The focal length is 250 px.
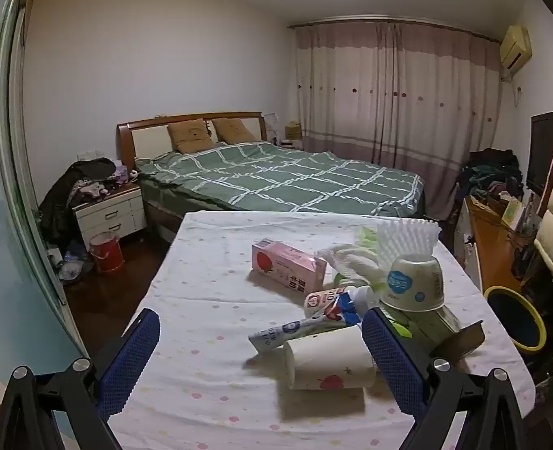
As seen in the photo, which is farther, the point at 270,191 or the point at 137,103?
the point at 137,103

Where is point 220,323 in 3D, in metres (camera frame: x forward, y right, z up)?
(0.311, -0.075, -0.132)

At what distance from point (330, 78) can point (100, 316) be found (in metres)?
3.668

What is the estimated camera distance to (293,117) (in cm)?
359.5

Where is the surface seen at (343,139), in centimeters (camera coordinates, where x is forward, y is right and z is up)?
(321.8, 92.9, 117.4)

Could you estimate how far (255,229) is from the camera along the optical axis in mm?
557

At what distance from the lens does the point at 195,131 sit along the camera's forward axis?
2283mm

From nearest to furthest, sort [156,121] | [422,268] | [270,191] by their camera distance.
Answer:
[422,268]
[270,191]
[156,121]

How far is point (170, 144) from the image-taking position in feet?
7.240

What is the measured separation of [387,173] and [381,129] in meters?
1.178

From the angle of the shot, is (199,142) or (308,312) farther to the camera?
(199,142)

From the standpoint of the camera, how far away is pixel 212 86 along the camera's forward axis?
97.37 inches

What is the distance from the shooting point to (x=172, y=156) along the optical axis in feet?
6.816

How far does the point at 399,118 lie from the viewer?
2651 millimetres

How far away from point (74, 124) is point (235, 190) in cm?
161.8

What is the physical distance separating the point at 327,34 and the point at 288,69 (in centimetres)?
86.2

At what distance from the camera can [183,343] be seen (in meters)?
0.273

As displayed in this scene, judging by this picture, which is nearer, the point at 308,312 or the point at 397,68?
the point at 308,312

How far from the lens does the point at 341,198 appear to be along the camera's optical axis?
1319 mm

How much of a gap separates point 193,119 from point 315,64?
6.522 ft

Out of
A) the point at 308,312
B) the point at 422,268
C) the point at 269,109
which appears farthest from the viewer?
the point at 269,109

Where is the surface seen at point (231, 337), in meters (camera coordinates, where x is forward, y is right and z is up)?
(0.291, -0.056, -0.143)

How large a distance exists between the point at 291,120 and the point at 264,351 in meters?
3.804
